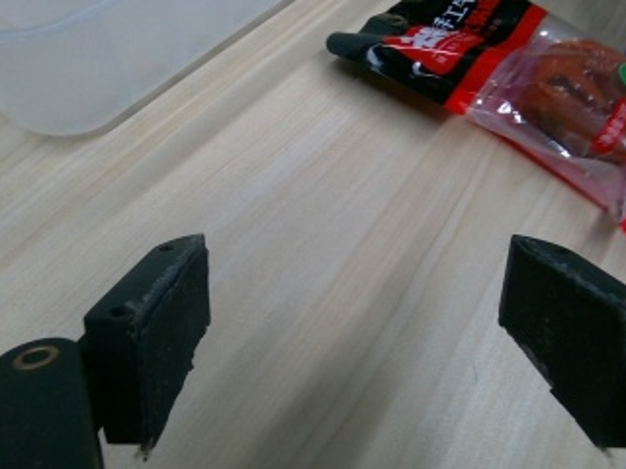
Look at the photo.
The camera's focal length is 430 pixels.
So which is further, the point at (605,342) or the packet at (538,88)? Answer in a sentence.

The packet at (538,88) sits farther back.

So which is further, the point at (335,153) or the point at (433,309)? Answer in a sentence.

The point at (335,153) sits farther back.

So which is further, the point at (233,223) or the point at (333,409)? Answer in a sentence.

The point at (233,223) sits farther back.

Please report the distance between the lens and the point at (210,383). Round it. Answer in a sentence.

It's roughly 13 centimetres from the lens.

The packet at (538,88) to the point at (343,352), how far? Round it. Answer in a sentence.

I'd say 14 centimetres.

